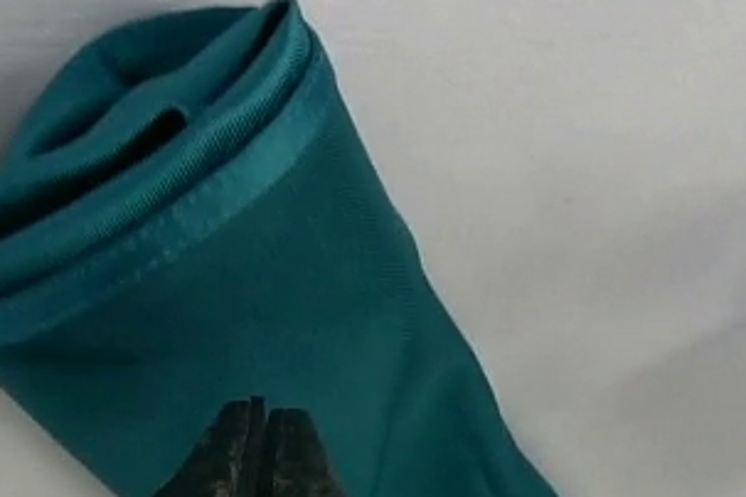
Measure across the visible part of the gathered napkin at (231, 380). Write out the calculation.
True size ~ 8.5 cm
Edges: (84, 461), (424, 277)
Apparent size = sqrt((424 - 84)**2 + (461 - 277)**2) = 387 px
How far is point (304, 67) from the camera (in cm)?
15.9
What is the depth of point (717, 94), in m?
0.264
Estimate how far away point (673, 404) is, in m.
0.316
